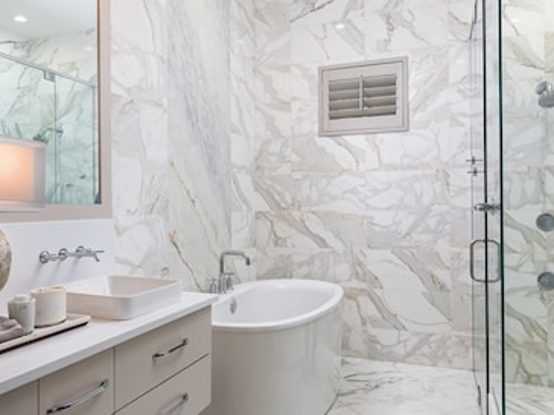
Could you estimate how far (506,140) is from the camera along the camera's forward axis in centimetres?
196

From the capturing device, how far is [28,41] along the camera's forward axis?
1706 mm

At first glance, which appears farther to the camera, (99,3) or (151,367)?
(99,3)

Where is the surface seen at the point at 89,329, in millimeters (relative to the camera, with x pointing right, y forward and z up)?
(-562, 1359, -364)

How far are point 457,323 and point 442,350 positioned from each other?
0.72 ft

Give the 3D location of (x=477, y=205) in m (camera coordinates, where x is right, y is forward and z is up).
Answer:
(1.11, 2.65, 0.01)

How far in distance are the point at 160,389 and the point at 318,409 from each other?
1.22 meters

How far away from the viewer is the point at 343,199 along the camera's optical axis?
3.50 m

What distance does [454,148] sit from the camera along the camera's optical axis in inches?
127

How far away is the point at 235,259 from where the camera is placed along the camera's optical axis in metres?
3.31

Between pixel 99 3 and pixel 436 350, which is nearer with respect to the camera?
pixel 99 3

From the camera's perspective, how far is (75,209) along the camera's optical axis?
1908 mm

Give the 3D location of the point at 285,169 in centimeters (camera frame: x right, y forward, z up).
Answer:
(6, 365, 29)

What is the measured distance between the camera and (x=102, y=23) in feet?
6.81

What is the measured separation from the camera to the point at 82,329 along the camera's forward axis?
1.36 m

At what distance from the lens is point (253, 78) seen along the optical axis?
3695mm

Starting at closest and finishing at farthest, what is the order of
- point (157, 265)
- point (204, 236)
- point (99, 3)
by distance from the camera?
point (99, 3), point (157, 265), point (204, 236)

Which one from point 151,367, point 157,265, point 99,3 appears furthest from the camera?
point 157,265

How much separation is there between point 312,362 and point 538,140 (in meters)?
1.48

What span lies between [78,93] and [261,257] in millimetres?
2071

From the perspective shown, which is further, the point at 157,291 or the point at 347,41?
the point at 347,41

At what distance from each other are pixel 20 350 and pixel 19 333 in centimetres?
6

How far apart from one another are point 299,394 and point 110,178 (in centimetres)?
139
